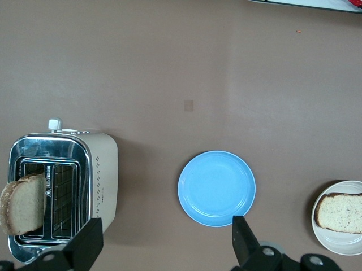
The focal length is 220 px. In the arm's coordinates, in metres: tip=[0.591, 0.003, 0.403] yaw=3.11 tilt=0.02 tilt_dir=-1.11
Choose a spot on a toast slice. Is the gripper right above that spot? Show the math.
Toast slice: at (23, 204)
Where the gripper would land: (181, 150)
Offset right in the image ≈ -0.271 m
Offset up in the image ≈ -0.063 m
Image right, in the arm's axes = (cos(yaw), sin(yaw)) = (cos(3.11), sin(3.11)) = (-1.000, 0.032)
Image up, in the arm's axes = (-sin(yaw), cos(yaw)) = (-0.032, -1.000)
Move = offset right · image right + offset up · image up = -0.271 · (-1.000, 0.032) + (-0.063) · (-0.032, -1.000) = (0.273, 0.054) m
Target = tip + move = (0.591, 0.003) + (0.273, 0.054) = (0.864, 0.057) m
Length of the move = √(0.273² + 0.054²) = 0.278 m
Lined up (within 0.02 m)? 0.278 ≥ 0.02, so no
